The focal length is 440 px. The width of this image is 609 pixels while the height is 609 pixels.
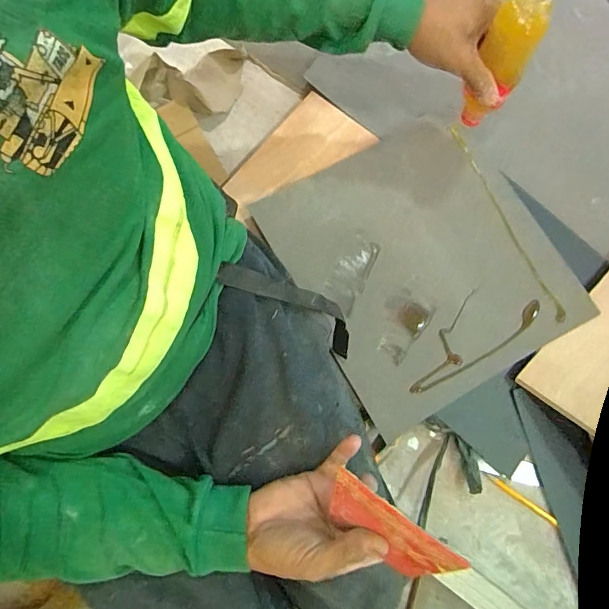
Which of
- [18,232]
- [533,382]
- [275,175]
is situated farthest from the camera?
[275,175]

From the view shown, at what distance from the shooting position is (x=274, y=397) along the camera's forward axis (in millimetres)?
444

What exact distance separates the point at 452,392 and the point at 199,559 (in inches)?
14.88

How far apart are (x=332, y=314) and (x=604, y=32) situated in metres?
0.729

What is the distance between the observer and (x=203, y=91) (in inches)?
26.20

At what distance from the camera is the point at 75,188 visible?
9.71 inches

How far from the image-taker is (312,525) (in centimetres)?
41.1

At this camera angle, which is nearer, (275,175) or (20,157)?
(20,157)

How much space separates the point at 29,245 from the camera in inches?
9.54

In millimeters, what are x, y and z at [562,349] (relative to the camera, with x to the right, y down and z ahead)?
(357, 63, 604)

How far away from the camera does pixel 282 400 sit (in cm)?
44.5

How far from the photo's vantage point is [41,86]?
8.13 inches

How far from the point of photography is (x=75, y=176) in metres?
0.244

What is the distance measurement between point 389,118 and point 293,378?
45.8cm

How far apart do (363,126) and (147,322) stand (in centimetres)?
50.4

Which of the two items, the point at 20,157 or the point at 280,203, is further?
the point at 280,203

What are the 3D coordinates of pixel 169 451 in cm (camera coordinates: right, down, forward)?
(-13.6, 14.8, 44.0)

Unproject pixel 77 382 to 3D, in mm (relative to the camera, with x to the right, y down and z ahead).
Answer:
(-159, 55, 307)

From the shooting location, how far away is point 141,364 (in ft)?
1.118

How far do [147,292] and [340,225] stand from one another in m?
0.367

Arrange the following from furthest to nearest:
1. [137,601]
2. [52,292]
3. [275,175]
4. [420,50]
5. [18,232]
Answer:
1. [275,175]
2. [420,50]
3. [137,601]
4. [52,292]
5. [18,232]

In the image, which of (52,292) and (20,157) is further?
(52,292)

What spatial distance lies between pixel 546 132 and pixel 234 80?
51.5 cm
